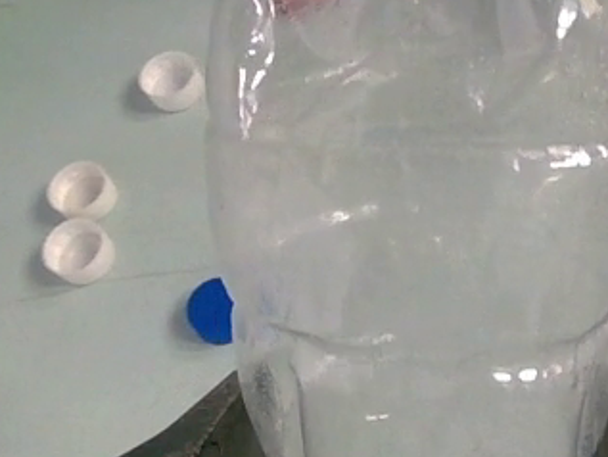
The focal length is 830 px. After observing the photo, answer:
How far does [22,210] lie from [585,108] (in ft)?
1.370

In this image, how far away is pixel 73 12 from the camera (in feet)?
1.736

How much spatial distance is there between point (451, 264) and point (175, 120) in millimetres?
394

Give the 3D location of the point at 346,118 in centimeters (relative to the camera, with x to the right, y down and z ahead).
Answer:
(0.5, -1.2, 8.9)

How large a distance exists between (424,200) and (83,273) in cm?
36.0

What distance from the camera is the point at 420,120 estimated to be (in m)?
0.087

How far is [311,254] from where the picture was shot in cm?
9.2

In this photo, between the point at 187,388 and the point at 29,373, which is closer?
the point at 187,388

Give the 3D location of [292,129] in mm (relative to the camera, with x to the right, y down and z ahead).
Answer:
(-1, -10, 91)

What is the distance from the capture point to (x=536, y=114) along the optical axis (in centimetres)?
8.6

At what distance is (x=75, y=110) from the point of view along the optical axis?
19.33 inches

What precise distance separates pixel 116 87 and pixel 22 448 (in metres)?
0.203

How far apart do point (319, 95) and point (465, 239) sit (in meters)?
0.022

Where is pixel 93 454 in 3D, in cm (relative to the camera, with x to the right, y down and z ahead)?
(-9.3, 10.2, 38.7)

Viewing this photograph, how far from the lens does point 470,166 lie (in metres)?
0.086

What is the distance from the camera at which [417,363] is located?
0.093 metres

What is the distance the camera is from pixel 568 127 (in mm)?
86

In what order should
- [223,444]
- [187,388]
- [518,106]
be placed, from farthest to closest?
[187,388] → [223,444] → [518,106]

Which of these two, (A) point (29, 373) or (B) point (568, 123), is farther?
(A) point (29, 373)

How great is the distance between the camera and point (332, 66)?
0.291 feet

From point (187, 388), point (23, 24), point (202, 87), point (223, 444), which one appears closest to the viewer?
point (223, 444)

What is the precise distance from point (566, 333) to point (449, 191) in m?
0.023

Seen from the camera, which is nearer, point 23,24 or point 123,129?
point 123,129
